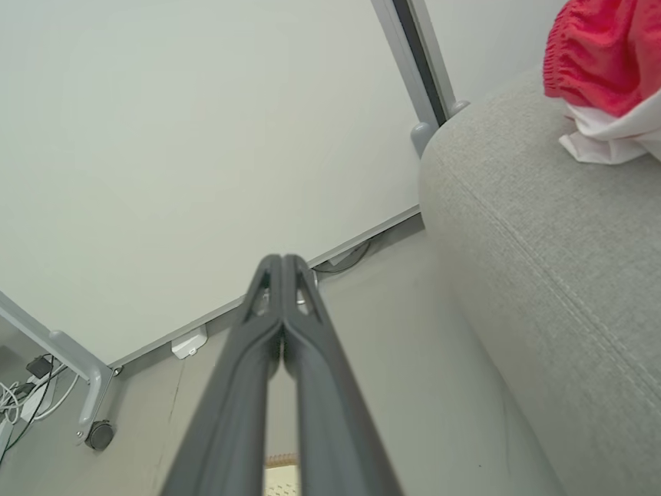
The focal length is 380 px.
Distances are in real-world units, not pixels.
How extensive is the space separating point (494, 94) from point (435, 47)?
27.3cm

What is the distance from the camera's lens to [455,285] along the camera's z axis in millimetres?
449

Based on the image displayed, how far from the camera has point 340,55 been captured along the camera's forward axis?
0.646 metres

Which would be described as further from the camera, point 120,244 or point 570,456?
point 120,244

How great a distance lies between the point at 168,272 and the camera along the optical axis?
814 millimetres

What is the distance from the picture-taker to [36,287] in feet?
2.549

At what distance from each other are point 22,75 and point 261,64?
405 mm

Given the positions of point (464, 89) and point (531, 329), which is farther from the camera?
point (464, 89)

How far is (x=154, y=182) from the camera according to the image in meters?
0.699

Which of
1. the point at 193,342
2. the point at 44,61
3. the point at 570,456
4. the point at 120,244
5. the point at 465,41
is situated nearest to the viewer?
the point at 570,456

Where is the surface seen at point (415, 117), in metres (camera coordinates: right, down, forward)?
(0.159, -0.246, 0.730)

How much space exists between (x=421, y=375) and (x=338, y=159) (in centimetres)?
42.0

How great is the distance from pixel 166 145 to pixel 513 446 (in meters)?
0.717

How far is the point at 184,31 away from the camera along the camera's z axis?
0.579m

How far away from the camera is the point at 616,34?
21.7 cm

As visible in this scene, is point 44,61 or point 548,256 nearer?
point 548,256

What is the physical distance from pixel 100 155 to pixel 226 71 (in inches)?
11.15

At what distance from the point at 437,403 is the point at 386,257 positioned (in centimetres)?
36.6

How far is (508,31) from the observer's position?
675 millimetres

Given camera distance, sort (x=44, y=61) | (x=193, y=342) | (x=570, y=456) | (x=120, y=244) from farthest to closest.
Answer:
(x=193, y=342) > (x=120, y=244) > (x=44, y=61) > (x=570, y=456)

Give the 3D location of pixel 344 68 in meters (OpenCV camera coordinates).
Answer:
(0.023, -0.313, 0.658)

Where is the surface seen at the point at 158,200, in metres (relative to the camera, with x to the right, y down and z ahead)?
(-0.345, -0.096, 0.719)

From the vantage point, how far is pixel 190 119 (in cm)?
65.3
